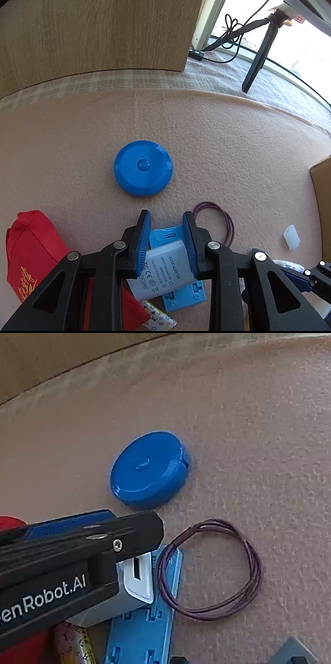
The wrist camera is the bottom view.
From the viewpoint of this photo, the white adapter at (137, 583) is 16.3 centimetres away.
From the camera's viewpoint, the farther of the spot at pixel (103, 344) and the blue case at (141, 643) is the spot at pixel (103, 344).
The spot at pixel (164, 478) sits 19.7 centimetres from the camera.
Measured from the camera, the spot at pixel (53, 378) is 39.2 centimetres away.
